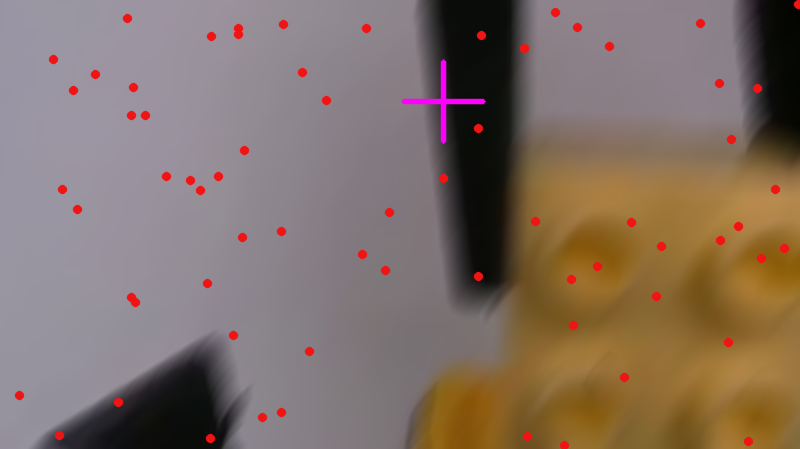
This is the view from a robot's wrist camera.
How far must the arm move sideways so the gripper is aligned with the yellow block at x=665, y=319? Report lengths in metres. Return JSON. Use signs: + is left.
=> {"left_m": -0.015}
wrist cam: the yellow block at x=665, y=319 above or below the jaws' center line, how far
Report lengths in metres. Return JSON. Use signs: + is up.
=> {"up_m": 0.028}
